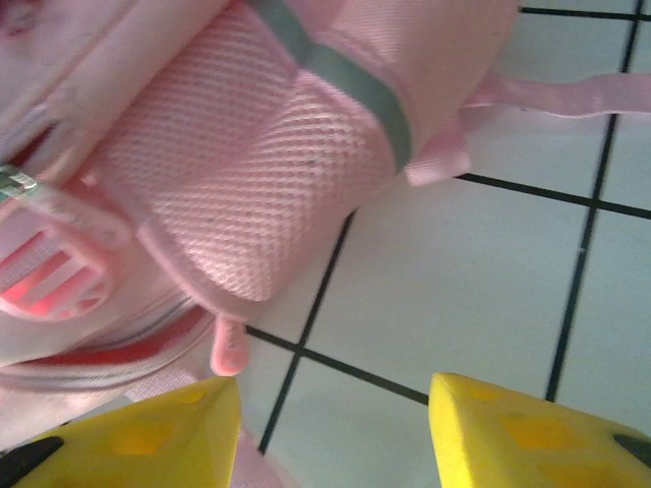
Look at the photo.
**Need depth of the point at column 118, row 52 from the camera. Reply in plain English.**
The camera is 0.114 meters from the point at column 118, row 52.

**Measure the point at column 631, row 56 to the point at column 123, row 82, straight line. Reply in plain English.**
My estimate is 0.215 meters.

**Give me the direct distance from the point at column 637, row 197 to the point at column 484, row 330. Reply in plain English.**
I'd say 0.084 meters.

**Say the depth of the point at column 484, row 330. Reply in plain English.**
I'd estimate 0.162 meters.

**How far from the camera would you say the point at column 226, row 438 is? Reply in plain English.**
About 0.085 meters from the camera.

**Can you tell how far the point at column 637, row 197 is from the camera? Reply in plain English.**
Around 0.164 meters.

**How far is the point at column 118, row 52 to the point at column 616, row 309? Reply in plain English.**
Approximately 0.193 meters.

